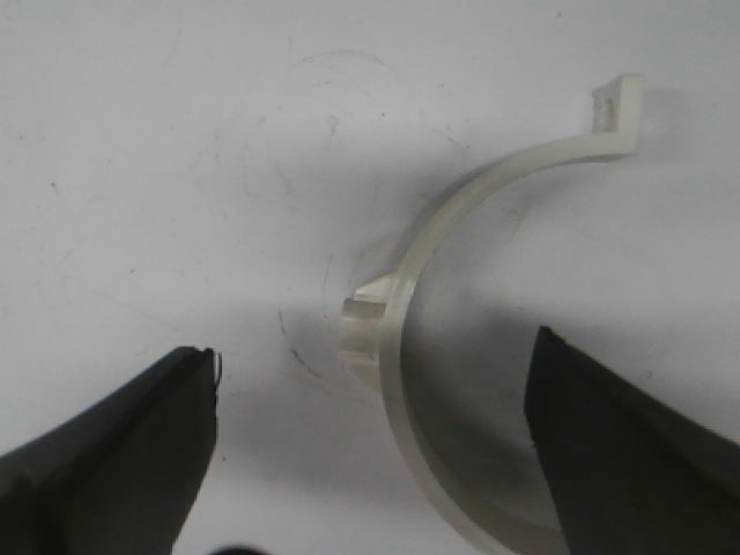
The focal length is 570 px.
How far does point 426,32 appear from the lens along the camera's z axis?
17.0 cm

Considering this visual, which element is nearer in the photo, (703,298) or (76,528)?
(76,528)

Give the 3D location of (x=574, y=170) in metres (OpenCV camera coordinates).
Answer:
(0.060, -0.024, 0.168)

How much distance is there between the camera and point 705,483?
0.226 ft

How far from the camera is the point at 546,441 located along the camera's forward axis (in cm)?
11.6

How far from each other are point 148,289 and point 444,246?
0.092 meters

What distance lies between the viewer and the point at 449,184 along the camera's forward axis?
0.170 m

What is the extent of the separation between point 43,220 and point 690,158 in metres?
0.196

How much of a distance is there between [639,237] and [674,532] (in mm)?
109

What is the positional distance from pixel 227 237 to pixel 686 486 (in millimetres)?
136

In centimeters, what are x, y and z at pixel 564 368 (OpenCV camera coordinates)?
(3.7, 2.2, 10.9)

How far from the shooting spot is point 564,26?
16.8cm

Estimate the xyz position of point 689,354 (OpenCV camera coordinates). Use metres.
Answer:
(0.093, 0.030, 0.167)

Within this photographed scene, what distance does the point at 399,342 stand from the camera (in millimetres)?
156

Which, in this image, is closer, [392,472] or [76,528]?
[76,528]

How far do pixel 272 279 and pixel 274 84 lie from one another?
5.9cm

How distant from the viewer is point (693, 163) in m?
0.166

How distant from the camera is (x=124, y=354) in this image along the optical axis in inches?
6.95

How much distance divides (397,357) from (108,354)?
9.1 cm

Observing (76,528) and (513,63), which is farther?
(513,63)

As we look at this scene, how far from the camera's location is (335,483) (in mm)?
174
